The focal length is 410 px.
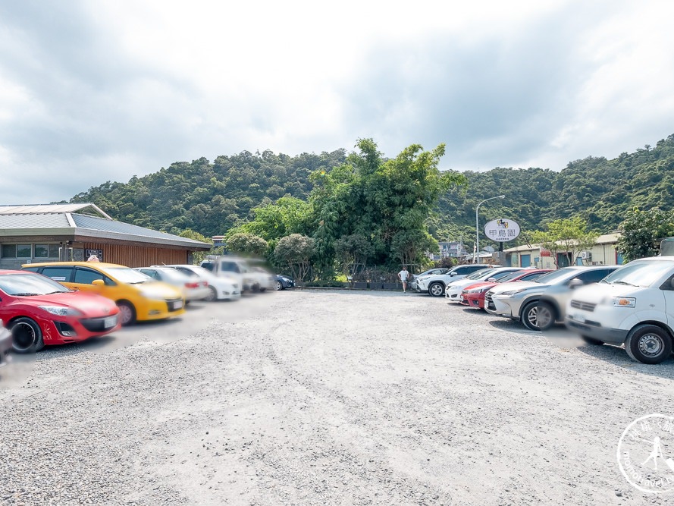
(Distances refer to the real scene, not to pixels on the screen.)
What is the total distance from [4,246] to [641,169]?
5810cm

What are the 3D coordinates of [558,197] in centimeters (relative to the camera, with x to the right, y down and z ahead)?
(2793, -701, 5177)

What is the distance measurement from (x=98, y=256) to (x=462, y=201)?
4795 centimetres

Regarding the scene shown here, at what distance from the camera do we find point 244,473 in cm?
302

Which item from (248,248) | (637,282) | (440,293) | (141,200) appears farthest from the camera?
(141,200)

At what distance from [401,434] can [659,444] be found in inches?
88.0

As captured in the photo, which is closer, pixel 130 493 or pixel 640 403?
pixel 130 493

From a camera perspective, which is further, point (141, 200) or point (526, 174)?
point (526, 174)

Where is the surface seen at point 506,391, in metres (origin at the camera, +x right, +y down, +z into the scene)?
(2.07, 1.69, 5.01)

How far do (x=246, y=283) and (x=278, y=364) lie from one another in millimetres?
11275

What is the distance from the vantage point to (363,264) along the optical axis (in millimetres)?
27565

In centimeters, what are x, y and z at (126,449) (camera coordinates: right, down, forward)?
(-177, 165, 338)

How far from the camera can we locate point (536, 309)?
381 inches

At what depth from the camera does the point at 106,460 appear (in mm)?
3171

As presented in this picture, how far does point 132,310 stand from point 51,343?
2.25m

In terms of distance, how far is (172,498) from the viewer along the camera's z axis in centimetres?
270

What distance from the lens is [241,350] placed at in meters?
7.17

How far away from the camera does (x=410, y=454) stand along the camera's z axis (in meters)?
3.34

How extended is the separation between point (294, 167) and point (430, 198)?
34.4 metres

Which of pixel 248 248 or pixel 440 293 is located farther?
pixel 248 248

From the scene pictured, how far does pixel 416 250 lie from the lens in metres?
27.1

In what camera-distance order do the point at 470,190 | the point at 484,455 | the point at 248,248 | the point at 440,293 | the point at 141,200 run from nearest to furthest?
the point at 484,455, the point at 440,293, the point at 248,248, the point at 141,200, the point at 470,190

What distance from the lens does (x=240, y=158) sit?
199 ft
